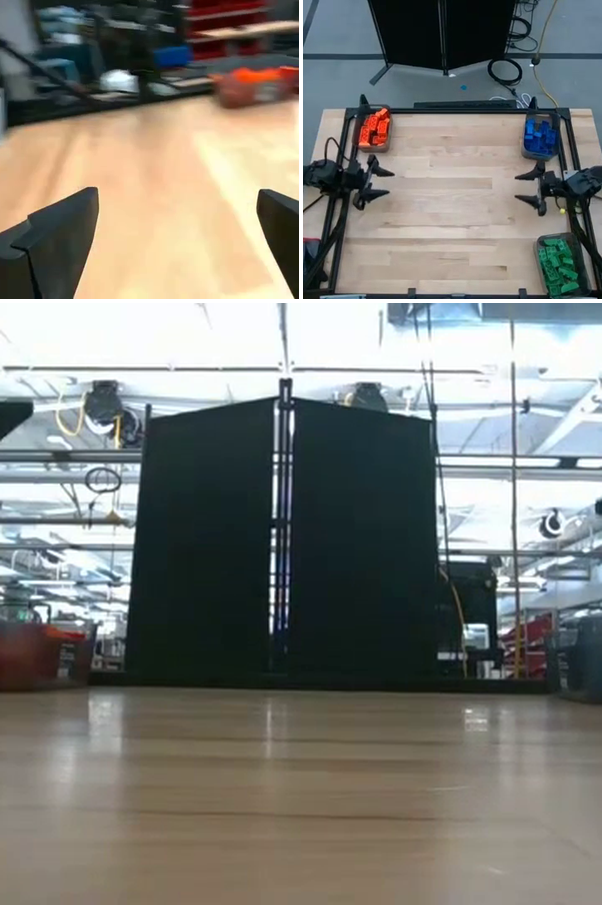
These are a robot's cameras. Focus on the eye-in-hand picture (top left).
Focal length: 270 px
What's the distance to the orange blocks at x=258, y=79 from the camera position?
58.6 cm or so.
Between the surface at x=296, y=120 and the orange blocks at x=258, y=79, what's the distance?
Best guess: 13.0 cm.
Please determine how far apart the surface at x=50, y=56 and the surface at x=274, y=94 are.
They're about 242.7 cm apart.
